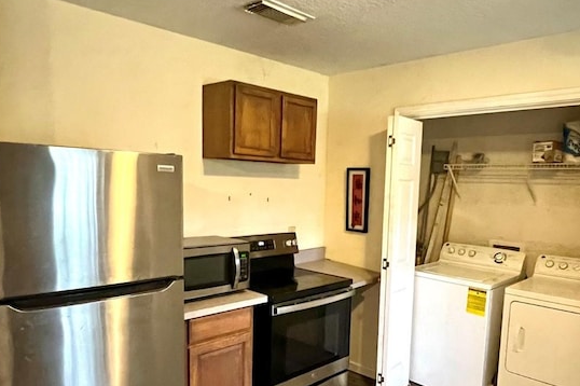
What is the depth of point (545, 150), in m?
3.350
